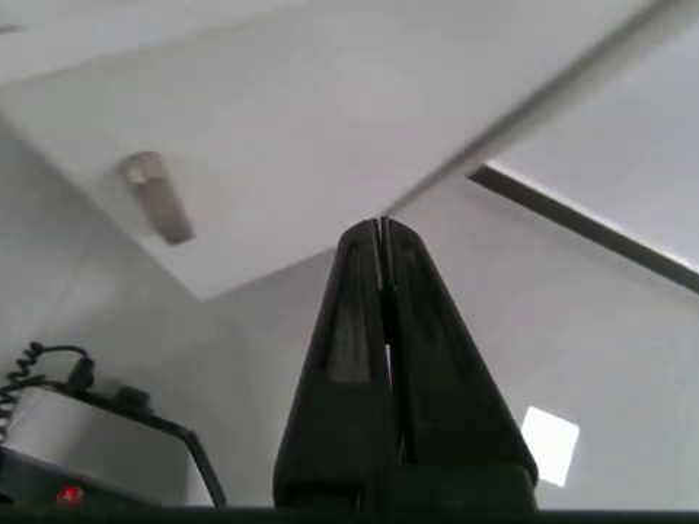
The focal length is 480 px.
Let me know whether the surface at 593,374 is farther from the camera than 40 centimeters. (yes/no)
Yes
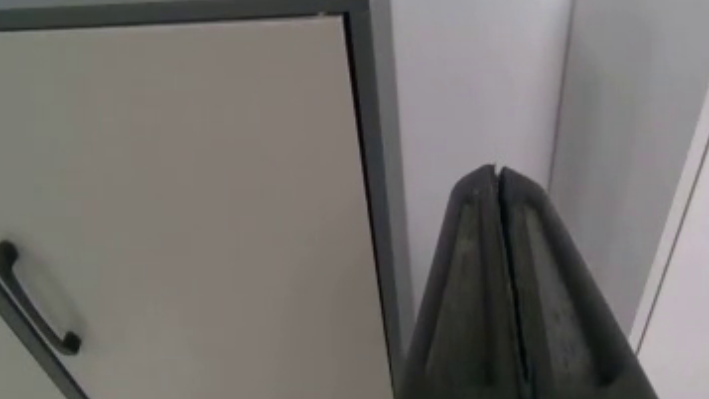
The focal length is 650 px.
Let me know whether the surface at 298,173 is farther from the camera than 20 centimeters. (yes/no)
Yes
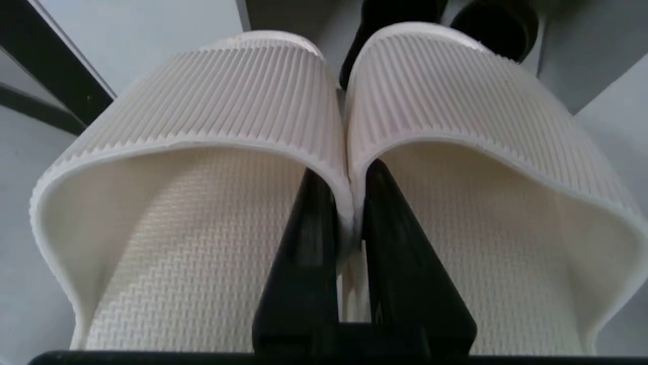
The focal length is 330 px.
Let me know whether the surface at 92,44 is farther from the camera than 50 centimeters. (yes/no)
No
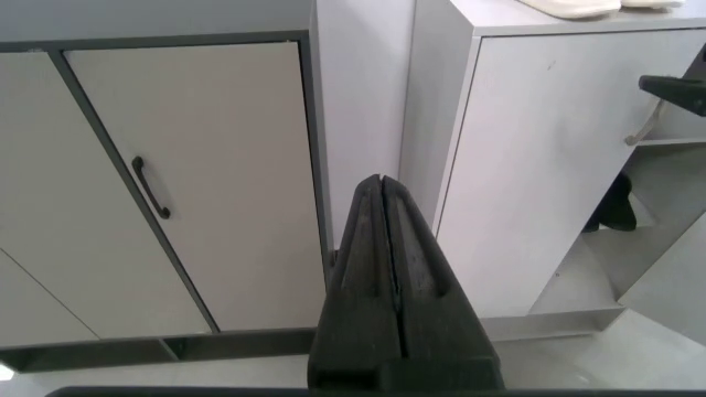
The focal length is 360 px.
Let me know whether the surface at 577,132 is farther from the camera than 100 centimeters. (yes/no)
No
